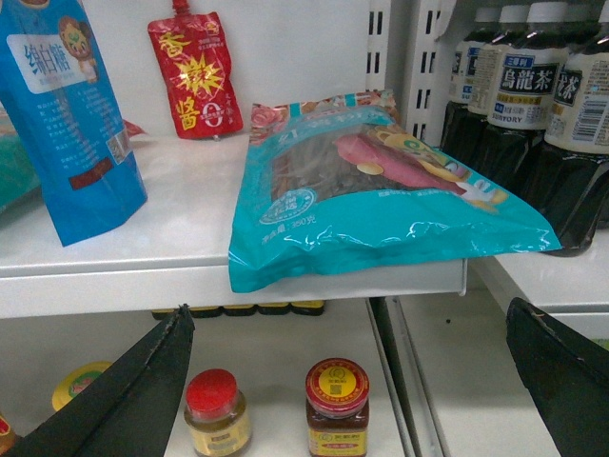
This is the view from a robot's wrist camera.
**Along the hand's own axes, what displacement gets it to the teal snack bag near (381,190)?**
3.8 centimeters right, 3.3 centimeters down and 16.3 centimeters forward

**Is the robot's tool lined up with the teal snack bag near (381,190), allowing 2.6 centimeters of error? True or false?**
false

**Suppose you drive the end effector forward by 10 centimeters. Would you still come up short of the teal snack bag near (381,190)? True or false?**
true

